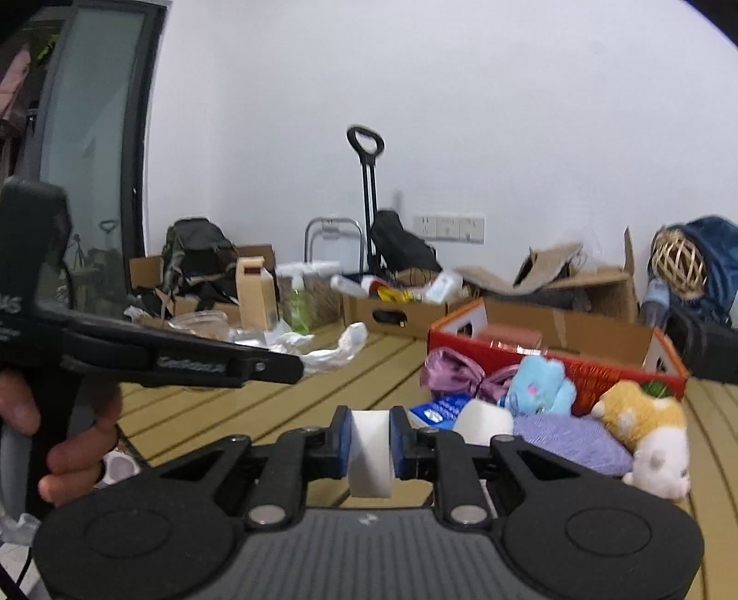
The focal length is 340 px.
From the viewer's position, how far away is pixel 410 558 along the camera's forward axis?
46 mm

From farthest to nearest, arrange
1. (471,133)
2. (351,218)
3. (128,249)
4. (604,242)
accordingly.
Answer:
(128,249)
(351,218)
(471,133)
(604,242)

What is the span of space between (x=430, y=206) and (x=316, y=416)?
0.991 m

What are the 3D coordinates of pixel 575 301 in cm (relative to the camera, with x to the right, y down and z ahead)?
(44.5, -7.0, 64.8)

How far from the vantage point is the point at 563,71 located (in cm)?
74.7

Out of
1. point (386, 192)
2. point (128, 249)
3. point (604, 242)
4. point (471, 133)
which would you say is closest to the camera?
point (604, 242)

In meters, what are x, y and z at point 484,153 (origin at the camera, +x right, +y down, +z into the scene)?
(0.383, -0.603, 0.995)

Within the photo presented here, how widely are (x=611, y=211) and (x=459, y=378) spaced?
91.6 centimetres

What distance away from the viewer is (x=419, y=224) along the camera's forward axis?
1188 millimetres

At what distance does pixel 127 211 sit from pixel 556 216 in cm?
196.7

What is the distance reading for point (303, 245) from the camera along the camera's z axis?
147.1 centimetres

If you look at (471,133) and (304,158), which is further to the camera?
(304,158)

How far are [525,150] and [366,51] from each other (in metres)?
0.788

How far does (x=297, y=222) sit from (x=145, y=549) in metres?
1.541

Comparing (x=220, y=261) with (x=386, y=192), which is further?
(x=220, y=261)

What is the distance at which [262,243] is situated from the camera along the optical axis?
1596 millimetres

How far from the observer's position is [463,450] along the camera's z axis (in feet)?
0.284

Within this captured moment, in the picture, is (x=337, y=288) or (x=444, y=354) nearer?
(x=444, y=354)

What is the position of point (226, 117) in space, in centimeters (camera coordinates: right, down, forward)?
(-80.1, -120.9, 151.6)

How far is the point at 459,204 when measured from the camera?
1.095 m

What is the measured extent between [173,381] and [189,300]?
100.2cm

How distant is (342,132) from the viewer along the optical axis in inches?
48.56

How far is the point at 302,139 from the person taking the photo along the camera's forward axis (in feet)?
4.366
